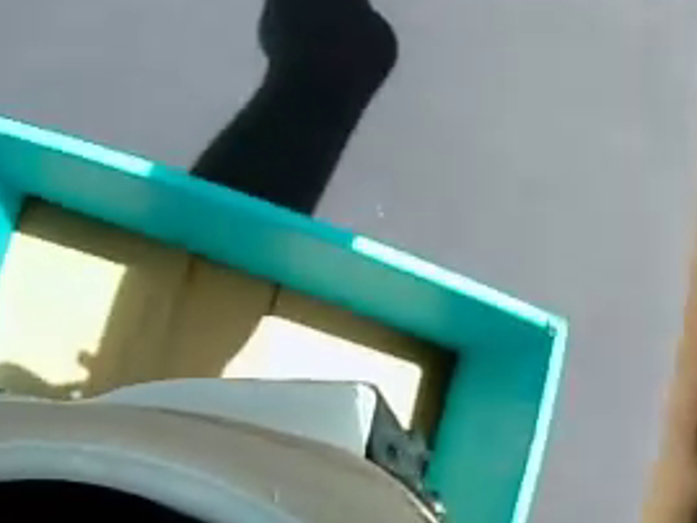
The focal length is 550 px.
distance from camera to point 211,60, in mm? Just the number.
423

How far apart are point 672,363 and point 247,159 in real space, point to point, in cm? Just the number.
44.1

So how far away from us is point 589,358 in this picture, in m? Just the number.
0.448

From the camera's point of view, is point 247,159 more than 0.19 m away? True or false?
True

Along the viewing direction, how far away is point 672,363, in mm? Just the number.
472

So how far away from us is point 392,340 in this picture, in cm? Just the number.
40.9

